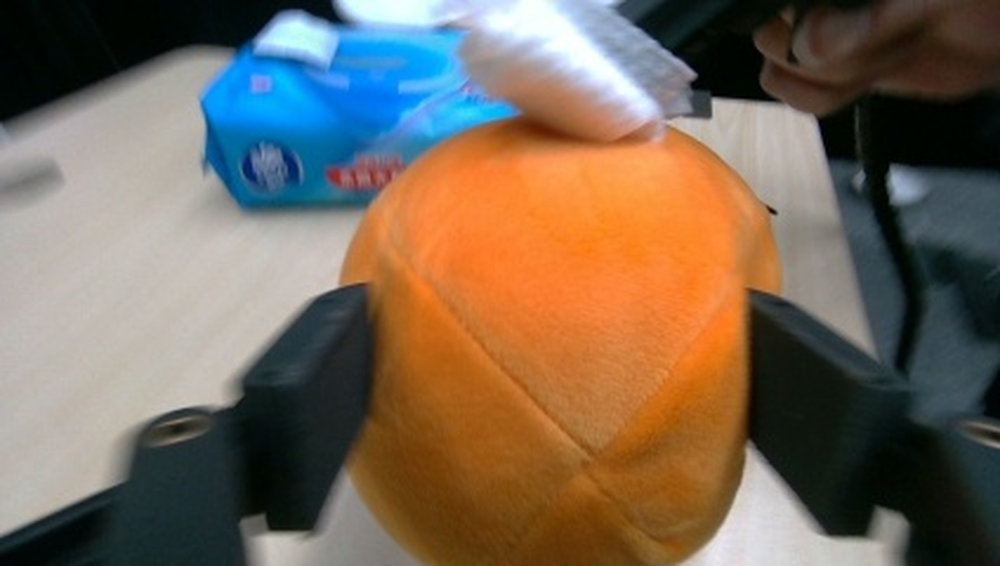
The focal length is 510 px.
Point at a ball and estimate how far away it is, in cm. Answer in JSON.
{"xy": [567, 343], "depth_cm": 7.6}
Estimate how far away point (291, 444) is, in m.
0.063
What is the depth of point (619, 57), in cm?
10.9
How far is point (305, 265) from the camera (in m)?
0.273
